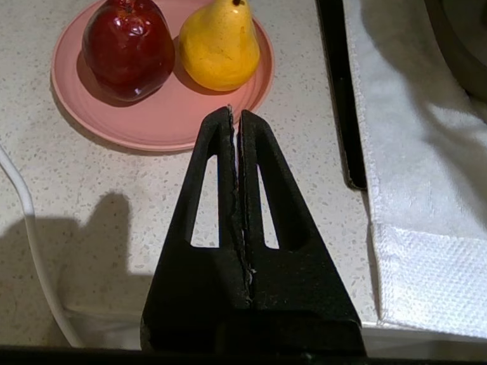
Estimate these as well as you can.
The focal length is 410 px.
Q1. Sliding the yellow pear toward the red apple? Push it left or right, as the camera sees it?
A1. left

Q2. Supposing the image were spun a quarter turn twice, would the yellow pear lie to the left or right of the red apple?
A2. left

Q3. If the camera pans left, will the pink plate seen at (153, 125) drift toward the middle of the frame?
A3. yes

